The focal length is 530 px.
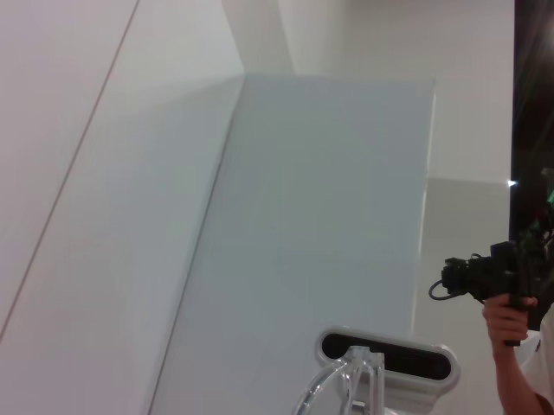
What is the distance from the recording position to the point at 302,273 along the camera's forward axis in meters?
0.88

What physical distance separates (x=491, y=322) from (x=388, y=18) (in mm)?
1928

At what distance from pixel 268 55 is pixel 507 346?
2.888ft

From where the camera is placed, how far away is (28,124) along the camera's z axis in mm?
514

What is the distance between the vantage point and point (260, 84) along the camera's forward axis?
42.10 inches

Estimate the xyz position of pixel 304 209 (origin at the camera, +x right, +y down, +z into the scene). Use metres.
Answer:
(0.058, -0.001, 0.932)

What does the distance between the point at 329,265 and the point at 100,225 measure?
391 millimetres

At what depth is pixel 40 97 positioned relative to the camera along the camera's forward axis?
1.729 ft

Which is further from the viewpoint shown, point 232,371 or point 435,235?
point 435,235

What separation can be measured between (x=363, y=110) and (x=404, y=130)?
0.290 feet

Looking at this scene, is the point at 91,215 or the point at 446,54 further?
the point at 446,54

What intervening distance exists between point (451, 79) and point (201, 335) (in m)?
1.78

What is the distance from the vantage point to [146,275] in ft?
2.52

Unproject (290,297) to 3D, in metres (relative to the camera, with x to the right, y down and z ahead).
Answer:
(0.031, 0.145, 0.865)

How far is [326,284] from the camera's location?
2.842 ft

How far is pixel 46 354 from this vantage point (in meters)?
0.57

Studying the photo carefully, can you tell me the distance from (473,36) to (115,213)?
2094 mm

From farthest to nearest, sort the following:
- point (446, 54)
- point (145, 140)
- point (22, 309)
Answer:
1. point (446, 54)
2. point (145, 140)
3. point (22, 309)

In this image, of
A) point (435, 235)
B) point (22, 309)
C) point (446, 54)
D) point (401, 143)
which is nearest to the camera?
point (22, 309)

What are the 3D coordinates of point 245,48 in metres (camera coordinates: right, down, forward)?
(-0.056, -0.351, 1.149)

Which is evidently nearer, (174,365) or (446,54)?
(174,365)

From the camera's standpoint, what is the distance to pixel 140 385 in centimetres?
78.1

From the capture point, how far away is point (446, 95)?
219.6 centimetres
